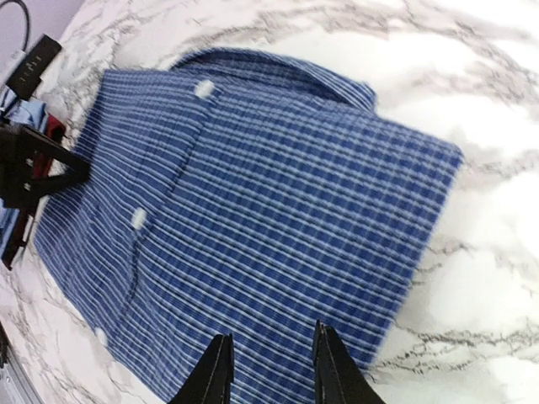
Query: Which half of the photo could you skip when looking for the white button at (139,215), right or left?
Result: right
Query: Which direction in the picture, left or right, would the white button at (139,215) travel if it were pushed directly away from the gripper?
Result: left
